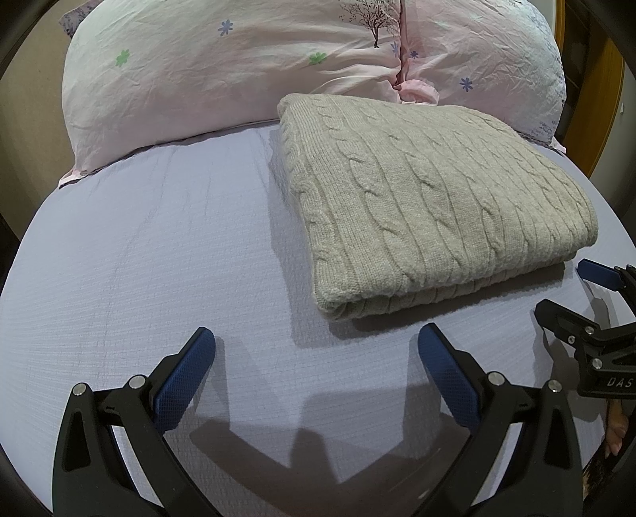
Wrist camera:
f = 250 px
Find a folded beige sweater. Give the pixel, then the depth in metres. column 429, row 198, 0.106 m
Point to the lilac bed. column 167, row 247
